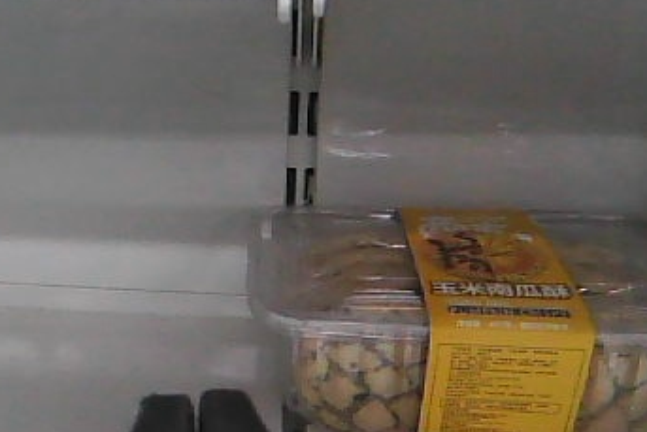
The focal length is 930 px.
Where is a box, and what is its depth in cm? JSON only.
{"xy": [334, 285], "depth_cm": 47.4}
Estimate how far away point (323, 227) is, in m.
0.55
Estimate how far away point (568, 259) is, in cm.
49.1
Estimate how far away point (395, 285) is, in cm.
46.8
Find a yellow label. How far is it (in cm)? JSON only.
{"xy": [512, 323], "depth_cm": 42.4}
